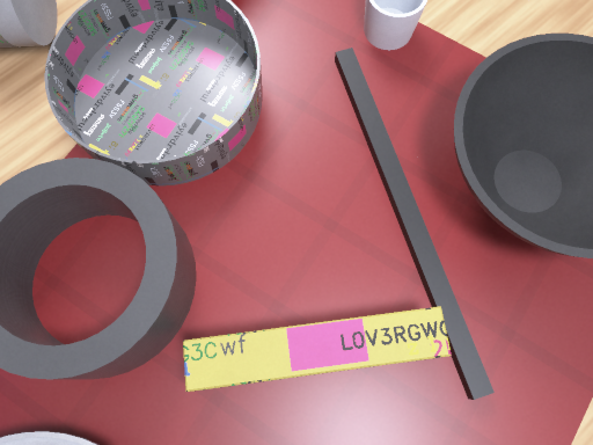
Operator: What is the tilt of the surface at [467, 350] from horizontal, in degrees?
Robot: 0°.
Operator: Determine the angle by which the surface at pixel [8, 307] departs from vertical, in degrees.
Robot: 0°.
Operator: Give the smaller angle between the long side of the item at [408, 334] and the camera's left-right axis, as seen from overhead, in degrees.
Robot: 7°.
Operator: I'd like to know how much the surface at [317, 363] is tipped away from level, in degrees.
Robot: 0°.
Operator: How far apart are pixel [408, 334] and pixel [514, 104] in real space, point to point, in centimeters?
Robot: 14 centimeters.
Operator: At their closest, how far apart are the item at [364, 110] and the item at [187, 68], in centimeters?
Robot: 5 centimeters.
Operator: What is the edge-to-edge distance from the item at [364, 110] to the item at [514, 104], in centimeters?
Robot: 3 centimeters.
